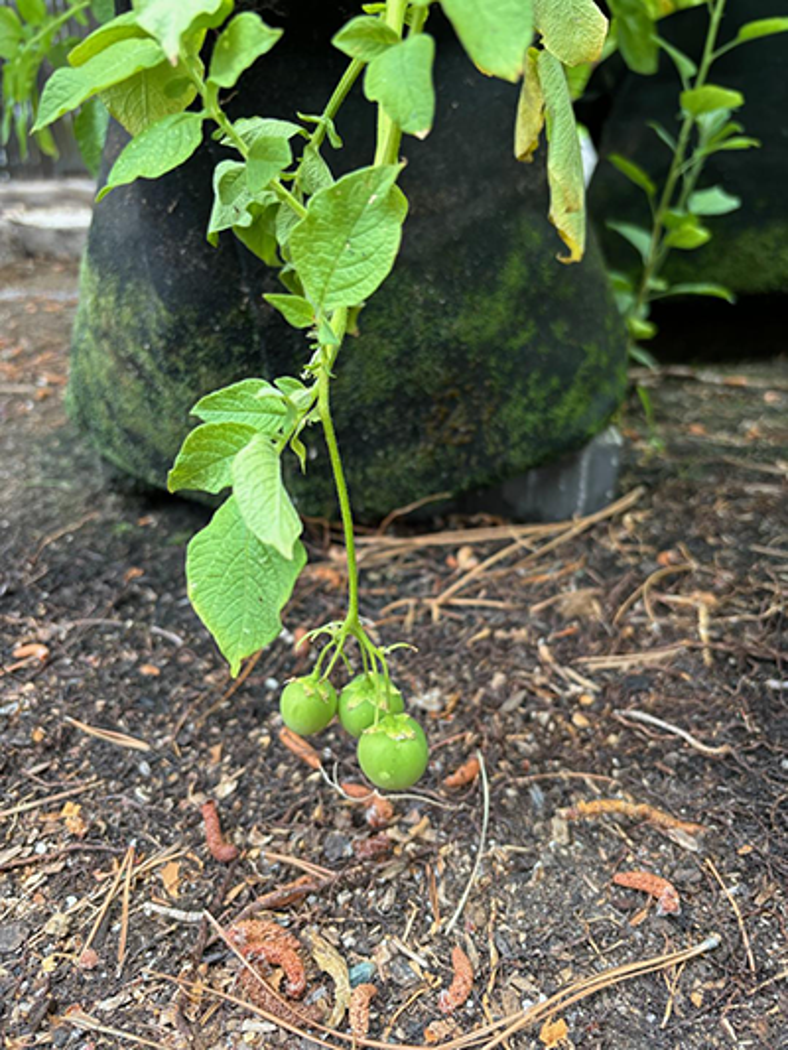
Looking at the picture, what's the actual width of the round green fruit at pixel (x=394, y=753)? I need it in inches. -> 0.8
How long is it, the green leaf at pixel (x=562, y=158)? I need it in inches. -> 2.3
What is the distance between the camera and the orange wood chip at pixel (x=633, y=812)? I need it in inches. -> 19.7
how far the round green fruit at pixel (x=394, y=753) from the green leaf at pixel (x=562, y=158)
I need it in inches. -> 6.9
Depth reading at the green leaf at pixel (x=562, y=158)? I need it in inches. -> 15.1
